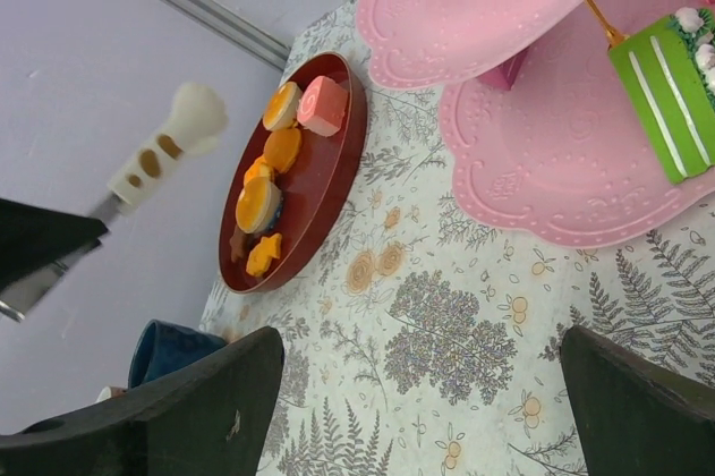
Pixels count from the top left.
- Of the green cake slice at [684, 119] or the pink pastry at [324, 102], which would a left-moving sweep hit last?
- The pink pastry
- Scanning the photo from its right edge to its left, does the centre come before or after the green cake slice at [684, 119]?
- After
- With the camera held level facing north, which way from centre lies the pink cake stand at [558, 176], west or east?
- East
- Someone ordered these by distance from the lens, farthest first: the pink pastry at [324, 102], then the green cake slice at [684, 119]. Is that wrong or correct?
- Correct
